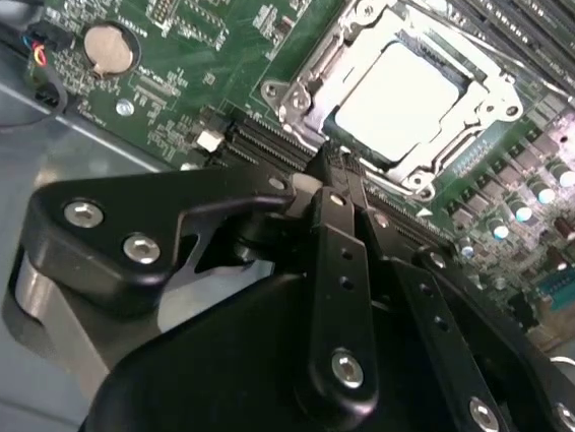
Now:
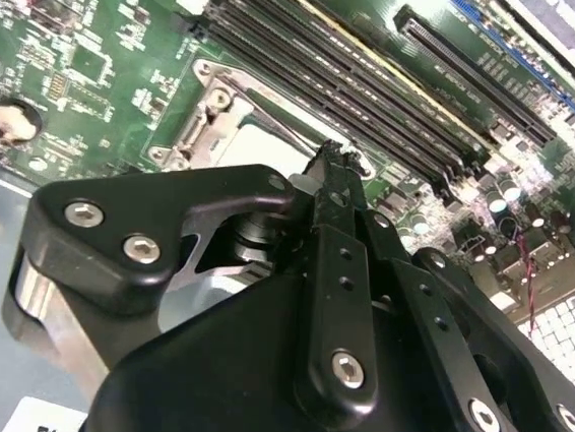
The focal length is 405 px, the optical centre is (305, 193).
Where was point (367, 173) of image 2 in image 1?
[512, 111]
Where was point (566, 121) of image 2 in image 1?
out of view
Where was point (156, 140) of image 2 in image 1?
[272, 74]
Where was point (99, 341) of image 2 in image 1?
on the gripper
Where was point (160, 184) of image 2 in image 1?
on the gripper
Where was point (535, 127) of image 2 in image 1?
out of view
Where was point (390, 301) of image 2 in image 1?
on the gripper
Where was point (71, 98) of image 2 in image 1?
[179, 18]
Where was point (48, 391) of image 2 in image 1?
hidden
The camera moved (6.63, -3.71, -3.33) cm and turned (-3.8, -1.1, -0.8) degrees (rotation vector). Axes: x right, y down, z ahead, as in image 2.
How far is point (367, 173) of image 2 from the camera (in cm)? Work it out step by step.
Same point in image 1: (512, 111)
Lens distortion: small
Without the rotation = (512, 111) rotated by (3.8, 1.1, 0.8) degrees = (527, 85)
Shift in x = 527 - 367 = 160 px
Pixels from centre = 527 - 305 = 222 px
Depth = (focal length * move right - pixels from centre * move ahead) / shift = (405 * 6.63 - 222 * (-3.33)) / 160 = (2685.15 - (-739.26)) / 160 = 3424.41 / 160 = 21.4 cm
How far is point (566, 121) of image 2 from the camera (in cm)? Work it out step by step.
Same point in image 1: out of view, so can't triangulate
Depth: about 18.7 cm
